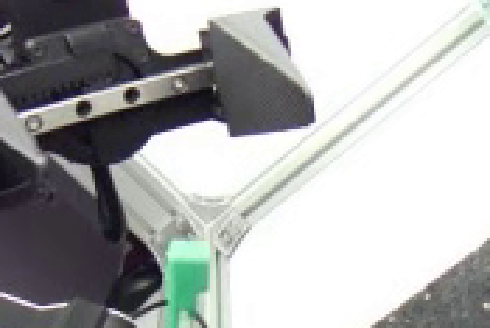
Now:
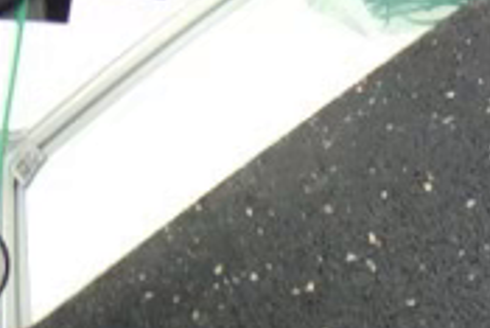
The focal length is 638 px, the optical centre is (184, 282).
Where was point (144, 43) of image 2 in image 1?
[354, 105]
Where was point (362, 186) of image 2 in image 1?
out of view
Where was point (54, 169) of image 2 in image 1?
[257, 239]
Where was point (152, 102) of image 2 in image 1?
[366, 171]
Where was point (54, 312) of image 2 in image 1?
out of view
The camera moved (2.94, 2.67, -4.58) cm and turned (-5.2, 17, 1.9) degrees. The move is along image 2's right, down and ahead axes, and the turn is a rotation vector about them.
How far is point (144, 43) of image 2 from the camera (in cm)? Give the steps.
Match in image 1: (354, 105)
Lens distortion: too large to triangulate
Depth ≈ 80.8 cm
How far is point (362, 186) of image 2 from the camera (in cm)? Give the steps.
Match in image 1: out of view, so can't triangulate
Depth ≈ 42.3 cm
